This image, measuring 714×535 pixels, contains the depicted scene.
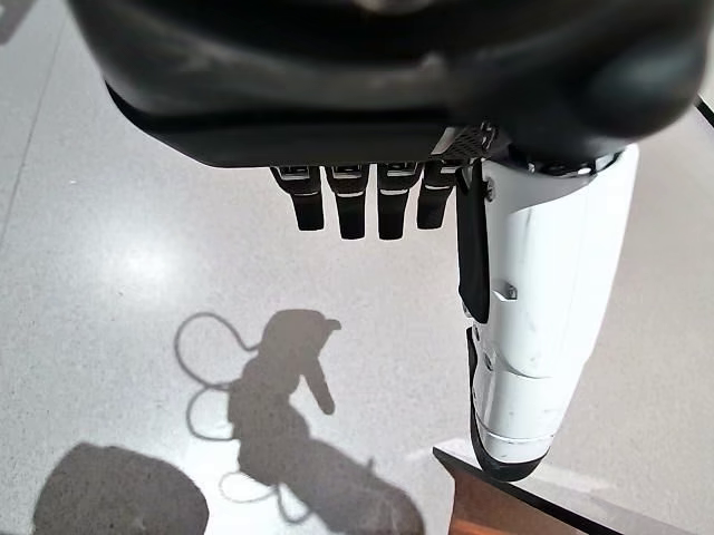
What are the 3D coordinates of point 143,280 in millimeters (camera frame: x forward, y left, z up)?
(491, 304, -23)

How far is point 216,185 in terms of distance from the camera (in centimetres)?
58.3

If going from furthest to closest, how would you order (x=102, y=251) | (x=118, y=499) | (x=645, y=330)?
(x=645, y=330)
(x=102, y=251)
(x=118, y=499)

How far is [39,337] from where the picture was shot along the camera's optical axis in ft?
1.421

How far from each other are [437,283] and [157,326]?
1.386 ft

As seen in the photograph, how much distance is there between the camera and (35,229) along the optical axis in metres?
0.484

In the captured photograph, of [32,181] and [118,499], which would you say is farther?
[32,181]

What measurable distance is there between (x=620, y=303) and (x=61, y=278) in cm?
92.0

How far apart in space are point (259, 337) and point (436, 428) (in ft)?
0.920

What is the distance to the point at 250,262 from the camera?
21.42 inches

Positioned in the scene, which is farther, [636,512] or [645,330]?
[645,330]

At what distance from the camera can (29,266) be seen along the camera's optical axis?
0.463 meters

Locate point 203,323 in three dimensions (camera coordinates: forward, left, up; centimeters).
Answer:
(48.7, 22.0, -8.2)

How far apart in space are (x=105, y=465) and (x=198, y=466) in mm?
96

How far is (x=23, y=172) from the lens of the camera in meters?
0.509

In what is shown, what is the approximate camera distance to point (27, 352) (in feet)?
1.389

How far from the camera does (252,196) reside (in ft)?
1.944

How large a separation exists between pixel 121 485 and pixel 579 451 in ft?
2.049

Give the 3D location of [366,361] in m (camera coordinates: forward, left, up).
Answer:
(0.525, 0.001, -0.144)

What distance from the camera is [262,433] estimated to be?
17.67 inches

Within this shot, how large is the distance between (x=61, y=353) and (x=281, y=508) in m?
0.320

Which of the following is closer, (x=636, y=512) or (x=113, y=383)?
(x=113, y=383)

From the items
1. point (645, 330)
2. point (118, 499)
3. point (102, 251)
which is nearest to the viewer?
point (118, 499)
